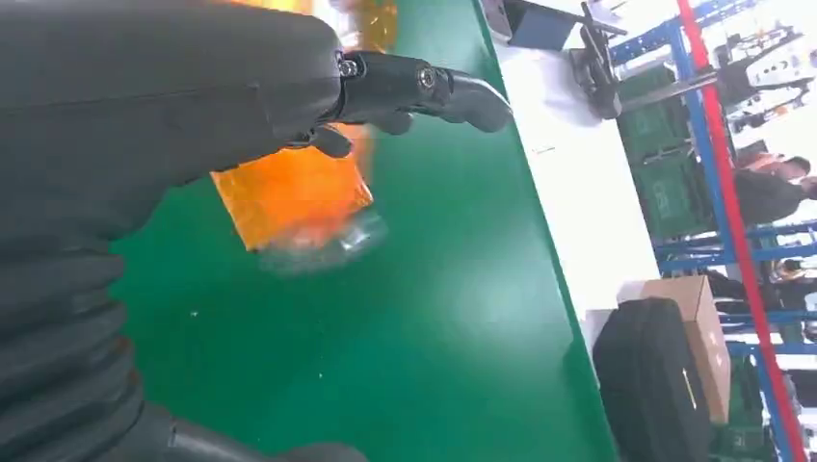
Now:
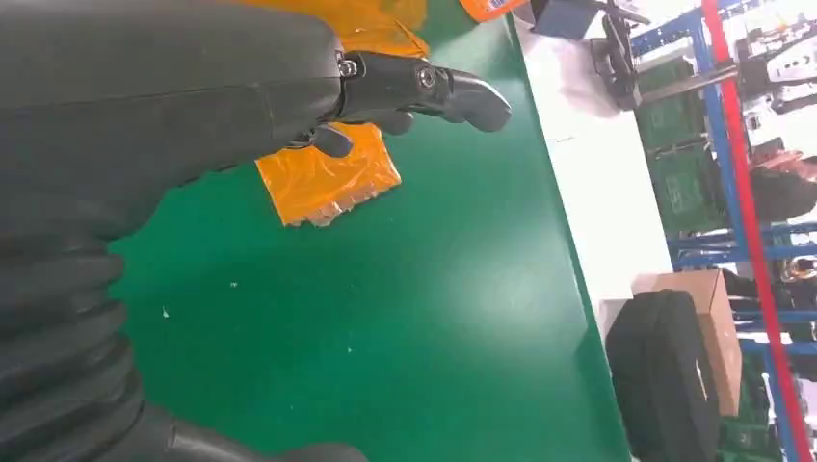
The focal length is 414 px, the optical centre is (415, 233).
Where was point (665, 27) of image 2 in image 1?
[646, 35]
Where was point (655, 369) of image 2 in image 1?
[642, 378]
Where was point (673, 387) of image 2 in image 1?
[661, 396]
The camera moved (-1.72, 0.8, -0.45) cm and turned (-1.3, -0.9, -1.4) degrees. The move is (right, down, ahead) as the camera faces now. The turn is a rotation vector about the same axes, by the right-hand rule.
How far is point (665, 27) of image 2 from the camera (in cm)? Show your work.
Same point in image 1: (646, 35)
Lens distortion: small
Corrected for the turn = (646, 35) rotated by (1.3, 0.9, 1.4) degrees = (662, 27)
Parallax in x = 662 - 665 = -3 px, too small to triangulate
Depth by eye ≈ 185.5 cm
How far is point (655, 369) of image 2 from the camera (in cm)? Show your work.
Same point in image 1: (642, 378)
Lens distortion: small
Corrected for the turn = (642, 378) rotated by (1.3, 0.9, 1.4) degrees = (645, 374)
Parallax in x = 645 - 655 = -10 px
Pixels from centre = 645 - 415 = 230 px
Depth = (focal length * move right - pixels from centre * move ahead) / parallax = (414 * (-1.72) - 230 * (-0.45)) / (-10) = (-712.08 - (-103.5)) / (-10) = -608.58 / (-10) = 60.9 cm
